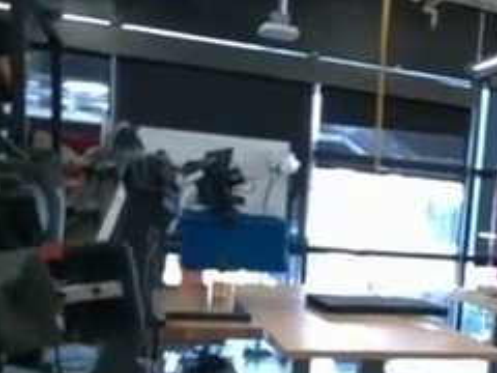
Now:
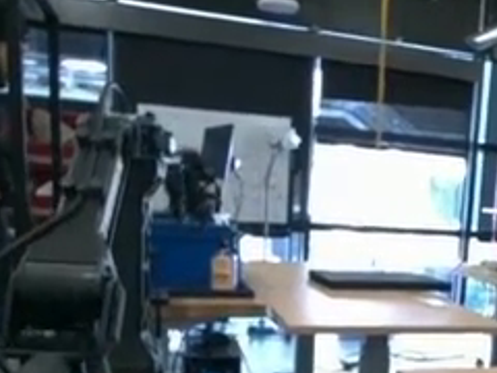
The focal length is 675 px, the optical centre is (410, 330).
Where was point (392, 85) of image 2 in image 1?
[390, 111]
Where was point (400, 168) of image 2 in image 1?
[398, 193]
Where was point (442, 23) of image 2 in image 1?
[440, 51]
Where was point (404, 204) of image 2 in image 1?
[402, 228]
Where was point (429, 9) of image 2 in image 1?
[428, 37]
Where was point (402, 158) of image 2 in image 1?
[400, 183]
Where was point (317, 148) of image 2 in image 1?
[316, 172]
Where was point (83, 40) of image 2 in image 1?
[86, 62]
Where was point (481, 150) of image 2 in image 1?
[478, 175]
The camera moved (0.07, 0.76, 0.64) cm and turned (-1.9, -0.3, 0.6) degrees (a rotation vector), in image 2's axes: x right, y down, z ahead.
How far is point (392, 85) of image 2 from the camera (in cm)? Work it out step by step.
Same point in image 1: (390, 111)
Lens distortion: small
Without the rotation = (390, 111) rotated by (1.9, 0.3, -0.6) degrees = (391, 86)
Shift in x = 391 - 392 = -1 px, too small to triangulate
Estimated depth ≈ 492.8 cm
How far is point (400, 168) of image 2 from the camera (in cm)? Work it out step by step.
Same point in image 1: (398, 193)
Lens distortion: small
Without the rotation = (398, 193) rotated by (1.9, 0.3, -0.6) degrees = (400, 170)
Shift in y = 170 - 168 = 2 px, too small to triangulate
Estimated depth ≈ 500.8 cm
